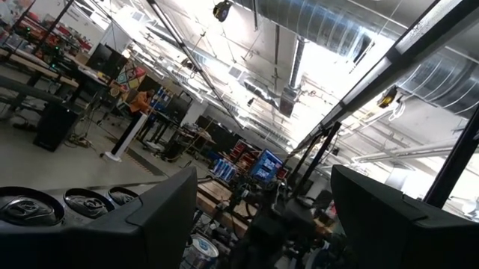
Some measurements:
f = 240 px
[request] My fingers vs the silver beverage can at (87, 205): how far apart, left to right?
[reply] From here, 170 millimeters left.
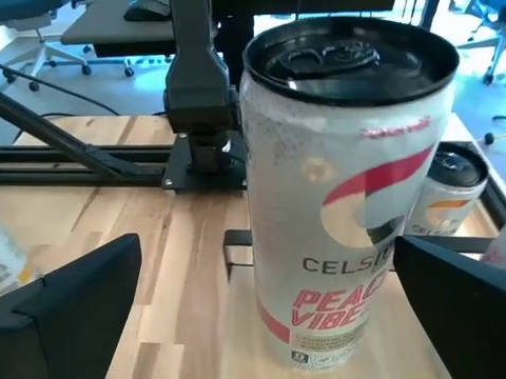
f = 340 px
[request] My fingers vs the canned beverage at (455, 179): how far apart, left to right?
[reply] From here, 152 millimeters right.
